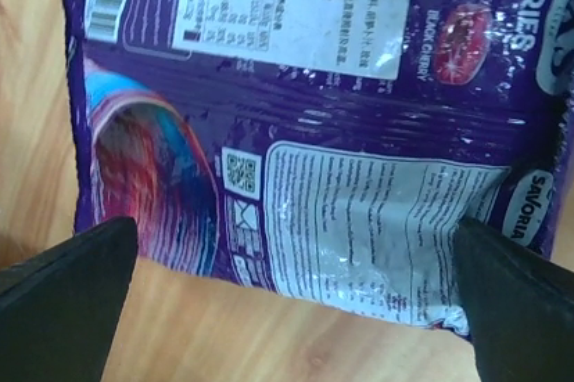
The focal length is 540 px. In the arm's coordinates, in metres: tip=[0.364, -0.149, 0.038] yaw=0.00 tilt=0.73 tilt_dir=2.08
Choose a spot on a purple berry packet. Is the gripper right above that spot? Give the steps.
Purple berry packet: at (334, 69)
Where the gripper would land: (293, 233)
Error right in the image ≈ 0.015 m
Error up in the image ≈ 0.046 m
Image right, in the arm's axes = (cos(yaw), sin(yaw)) = (cos(0.00), sin(0.00)) = (1.000, 0.000)
Image up, in the arm's axes = (-sin(yaw), cos(yaw)) = (0.000, 1.000)
Move = error right × image right + error up × image up = 0.015 × (1.000, 0.000) + 0.046 × (0.000, 1.000) = (0.015, 0.046) m
New position = tip + move = (0.364, -0.149) + (0.015, 0.046) = (0.379, -0.103) m
Length of the move = √(0.015² + 0.046²) = 0.048 m
Lined up (within 0.02 m)? 0.048 ≥ 0.02, so no
